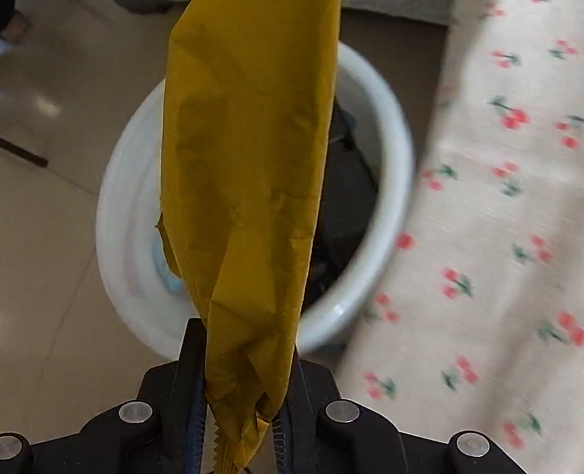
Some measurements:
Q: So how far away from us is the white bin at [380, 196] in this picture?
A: 16.1 cm
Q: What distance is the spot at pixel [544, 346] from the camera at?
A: 12.0 cm
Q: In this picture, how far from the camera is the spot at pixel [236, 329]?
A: 8.1 cm
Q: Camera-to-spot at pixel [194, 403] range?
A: 7.9 cm
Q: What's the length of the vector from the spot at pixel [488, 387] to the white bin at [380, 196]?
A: 9.0 cm
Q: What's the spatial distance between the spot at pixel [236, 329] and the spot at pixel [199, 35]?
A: 6.3 cm
